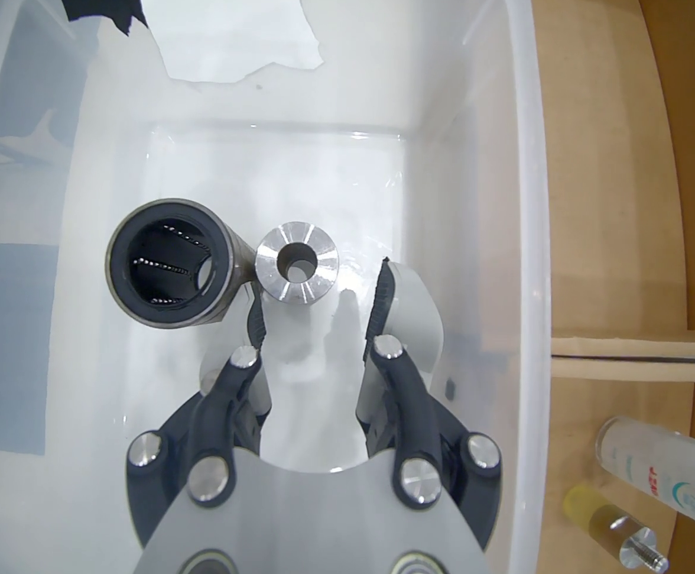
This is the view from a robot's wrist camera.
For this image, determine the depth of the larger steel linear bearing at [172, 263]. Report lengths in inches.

About 5.4 in.

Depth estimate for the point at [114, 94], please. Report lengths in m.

About 0.145 m.

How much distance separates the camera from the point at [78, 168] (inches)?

About 6.2 in.

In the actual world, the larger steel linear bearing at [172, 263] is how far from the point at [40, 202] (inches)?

About 3.6 in.

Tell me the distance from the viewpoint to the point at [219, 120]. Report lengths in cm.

About 17.4 cm.

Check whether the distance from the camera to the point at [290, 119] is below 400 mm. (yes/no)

Yes.

